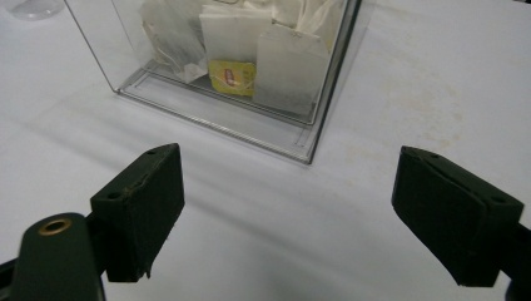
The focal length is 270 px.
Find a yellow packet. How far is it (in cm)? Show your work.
Location: (233, 74)
Edge pixels: (209, 76), (253, 80)
Apparent span = sqrt((253 - 209)^2 + (80 - 76)^2) = 44 px
Real span: about 3.0 cm
Distance = focal length * real span / apparent span = 270 * 3.0 / 44 = 18.4 cm
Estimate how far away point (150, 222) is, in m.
0.072
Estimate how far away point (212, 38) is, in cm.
15.8
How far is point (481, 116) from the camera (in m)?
0.202
